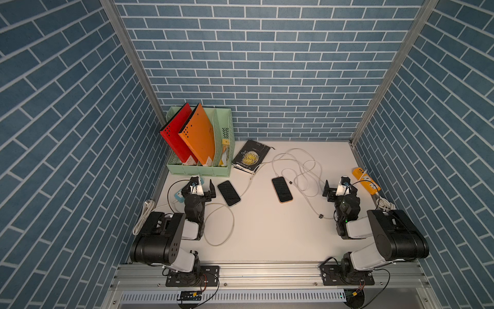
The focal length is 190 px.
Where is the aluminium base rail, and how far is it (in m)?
(389, 276), 0.680 m
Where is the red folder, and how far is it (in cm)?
(169, 132), 87.6 cm
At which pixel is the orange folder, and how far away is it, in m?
(200, 127), 0.984 m
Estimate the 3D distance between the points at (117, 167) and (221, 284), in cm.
62.4
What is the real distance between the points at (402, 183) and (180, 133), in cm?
103.0
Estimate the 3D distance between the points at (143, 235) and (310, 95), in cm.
94.9
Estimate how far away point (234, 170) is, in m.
1.086
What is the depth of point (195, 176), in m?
0.782
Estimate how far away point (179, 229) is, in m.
0.494
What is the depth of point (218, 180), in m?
1.039
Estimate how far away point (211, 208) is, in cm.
92.9
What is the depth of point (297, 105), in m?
1.064
